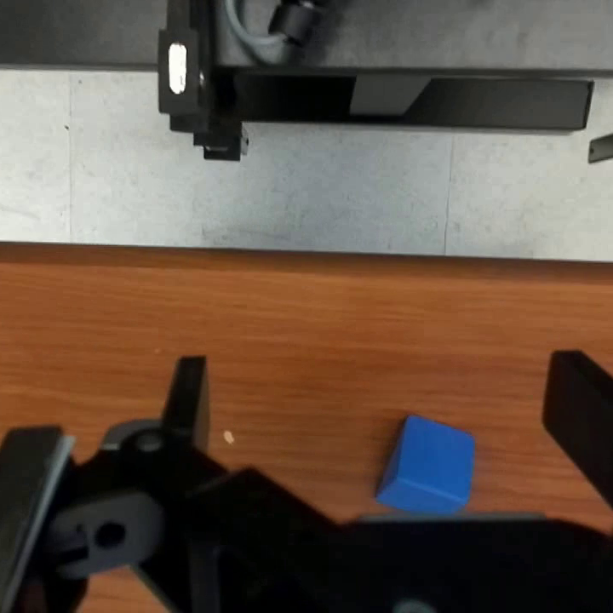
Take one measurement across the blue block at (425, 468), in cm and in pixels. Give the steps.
Physical size ≈ 3.3 cm
Opposite edges: (390, 456), (471, 484)
Size in pixels = √((471 - 390)² + (484 - 456)²) = 86 px
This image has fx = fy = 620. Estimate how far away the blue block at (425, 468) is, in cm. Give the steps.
Depth = focal length × physical size / size in pixels = 620 × 3.3 / 86 = 23.8 cm
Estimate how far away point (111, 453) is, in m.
0.112
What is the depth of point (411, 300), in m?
0.259
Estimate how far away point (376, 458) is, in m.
0.267
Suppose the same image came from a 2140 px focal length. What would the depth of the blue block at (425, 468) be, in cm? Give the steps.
Depth = focal length × physical size / size in pixels = 2140 × 3.3 / 86 = 82.1 cm
